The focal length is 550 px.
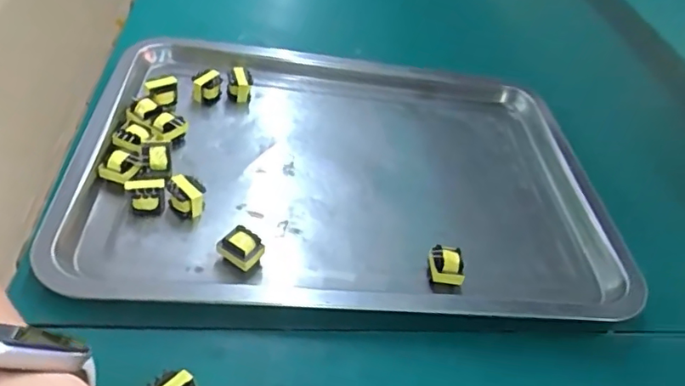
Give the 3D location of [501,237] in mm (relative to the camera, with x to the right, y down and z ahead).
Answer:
(112, 32, 392)

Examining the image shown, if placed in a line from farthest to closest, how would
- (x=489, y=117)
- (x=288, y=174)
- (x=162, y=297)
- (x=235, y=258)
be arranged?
(x=489, y=117) → (x=288, y=174) → (x=235, y=258) → (x=162, y=297)

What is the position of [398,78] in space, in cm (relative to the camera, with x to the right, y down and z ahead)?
(5.1, -10.4, 50.4)

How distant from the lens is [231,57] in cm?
49.0

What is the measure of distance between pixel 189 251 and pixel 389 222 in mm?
138

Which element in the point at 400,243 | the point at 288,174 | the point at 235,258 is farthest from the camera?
the point at 288,174

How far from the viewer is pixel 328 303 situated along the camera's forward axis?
320 mm

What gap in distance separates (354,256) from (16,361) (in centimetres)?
21.2

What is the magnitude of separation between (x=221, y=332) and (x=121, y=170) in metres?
0.135

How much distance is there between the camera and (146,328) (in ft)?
1.017

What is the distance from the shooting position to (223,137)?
442 mm

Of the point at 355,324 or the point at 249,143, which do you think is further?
the point at 249,143

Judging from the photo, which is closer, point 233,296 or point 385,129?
point 233,296

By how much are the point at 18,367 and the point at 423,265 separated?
239 mm

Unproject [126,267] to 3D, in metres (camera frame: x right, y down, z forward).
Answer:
(-0.130, 0.045, 0.332)

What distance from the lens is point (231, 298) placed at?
0.314 meters

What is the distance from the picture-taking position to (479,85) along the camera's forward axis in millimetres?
519

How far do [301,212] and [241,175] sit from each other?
0.054m

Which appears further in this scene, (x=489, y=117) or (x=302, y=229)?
(x=489, y=117)

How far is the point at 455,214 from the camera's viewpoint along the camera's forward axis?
1.305 feet

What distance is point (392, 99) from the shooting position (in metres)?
0.507

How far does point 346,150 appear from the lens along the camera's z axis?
0.444 meters

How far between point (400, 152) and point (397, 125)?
0.036m
